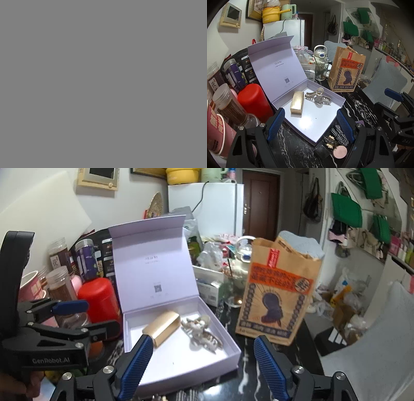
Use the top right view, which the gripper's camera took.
To grasp the gold case at (297, 102), the gripper must open about 48 mm.
The estimated depth of the desk at (359, 103) from the camera is 370 mm.
Comparing the gold case at (297, 102) with the small clip at (330, 141), the object at greater depth is the gold case.
From where the picture was taken, the box at (317, 121) is about 295 mm away.
